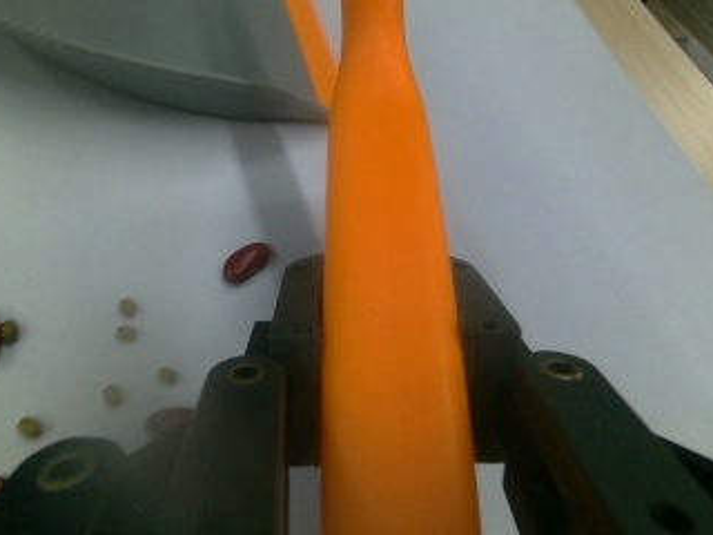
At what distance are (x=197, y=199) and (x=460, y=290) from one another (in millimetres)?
101

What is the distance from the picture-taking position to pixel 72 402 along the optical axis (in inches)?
4.69

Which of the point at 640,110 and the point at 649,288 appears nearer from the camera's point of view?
the point at 649,288

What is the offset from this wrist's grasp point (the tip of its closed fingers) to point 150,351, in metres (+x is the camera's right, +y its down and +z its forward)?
(-0.060, 0.017, 0.017)

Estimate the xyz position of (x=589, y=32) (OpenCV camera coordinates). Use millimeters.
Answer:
(127, -128, 268)

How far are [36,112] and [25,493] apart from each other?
15.1 cm

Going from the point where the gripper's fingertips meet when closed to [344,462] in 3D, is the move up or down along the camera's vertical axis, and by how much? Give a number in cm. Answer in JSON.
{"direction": "down", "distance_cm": 2.1}

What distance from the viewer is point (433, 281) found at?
0.082 metres

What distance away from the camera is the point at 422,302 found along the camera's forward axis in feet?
0.261

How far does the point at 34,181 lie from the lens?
14.6cm

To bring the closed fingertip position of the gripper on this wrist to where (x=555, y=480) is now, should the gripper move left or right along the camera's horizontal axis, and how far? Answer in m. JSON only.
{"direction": "right", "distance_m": 0.020}

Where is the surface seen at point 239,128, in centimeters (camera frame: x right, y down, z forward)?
(-4.3, -5.1, 17.7)

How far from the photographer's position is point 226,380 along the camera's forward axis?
0.069 m

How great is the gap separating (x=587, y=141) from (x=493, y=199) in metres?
0.066

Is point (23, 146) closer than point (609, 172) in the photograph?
Yes

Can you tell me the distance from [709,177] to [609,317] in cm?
14.2

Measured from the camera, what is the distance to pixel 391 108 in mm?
90

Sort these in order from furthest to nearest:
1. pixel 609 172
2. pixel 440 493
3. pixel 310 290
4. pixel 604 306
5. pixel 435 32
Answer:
1. pixel 435 32
2. pixel 609 172
3. pixel 604 306
4. pixel 310 290
5. pixel 440 493

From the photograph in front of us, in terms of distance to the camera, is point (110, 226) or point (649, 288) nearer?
point (110, 226)

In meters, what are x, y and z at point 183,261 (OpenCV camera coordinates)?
(-0.053, -0.002, 0.145)

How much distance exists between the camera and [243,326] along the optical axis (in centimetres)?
14.0

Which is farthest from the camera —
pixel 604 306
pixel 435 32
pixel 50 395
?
pixel 435 32

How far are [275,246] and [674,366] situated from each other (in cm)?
14.1

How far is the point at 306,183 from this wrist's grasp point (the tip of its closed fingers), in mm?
72

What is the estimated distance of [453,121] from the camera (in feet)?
0.676

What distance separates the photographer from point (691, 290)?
0.622 ft

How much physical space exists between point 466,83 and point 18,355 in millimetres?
201
